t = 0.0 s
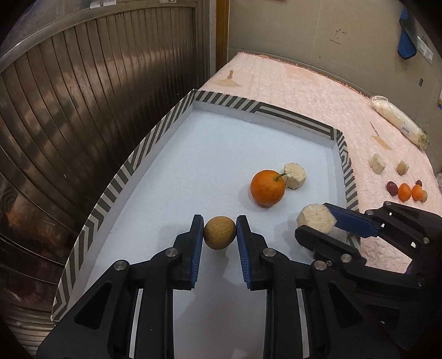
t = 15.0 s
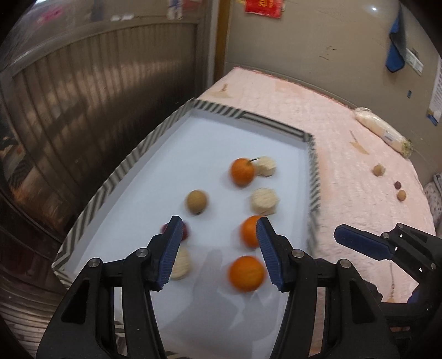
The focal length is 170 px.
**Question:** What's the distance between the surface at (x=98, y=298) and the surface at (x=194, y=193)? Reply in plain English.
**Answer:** Between the surface at (x=98, y=298) and the surface at (x=194, y=193), the distance is 13.7 centimetres.

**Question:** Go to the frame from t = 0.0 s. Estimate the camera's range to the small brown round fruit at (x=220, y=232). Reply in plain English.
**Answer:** The depth of the small brown round fruit at (x=220, y=232) is 11.0 centimetres.

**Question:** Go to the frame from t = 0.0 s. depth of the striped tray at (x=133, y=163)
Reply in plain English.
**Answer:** The striped tray at (x=133, y=163) has a depth from the camera of 15.0 centimetres.

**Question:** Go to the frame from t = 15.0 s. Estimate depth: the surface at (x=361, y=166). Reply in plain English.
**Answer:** Measured from the camera, the surface at (x=361, y=166) is 27.3 centimetres away.

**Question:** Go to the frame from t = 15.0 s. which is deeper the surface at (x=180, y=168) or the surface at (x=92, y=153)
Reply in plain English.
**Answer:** Comparing the surface at (x=92, y=153) and the surface at (x=180, y=168), the more distant object is the surface at (x=92, y=153).

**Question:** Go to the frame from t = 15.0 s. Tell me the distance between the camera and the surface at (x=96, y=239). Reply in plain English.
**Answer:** Measured from the camera, the surface at (x=96, y=239) is 14.6 centimetres away.

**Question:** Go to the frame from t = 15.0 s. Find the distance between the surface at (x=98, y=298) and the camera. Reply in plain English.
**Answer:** The camera's distance to the surface at (x=98, y=298) comes out to 4.3 centimetres.

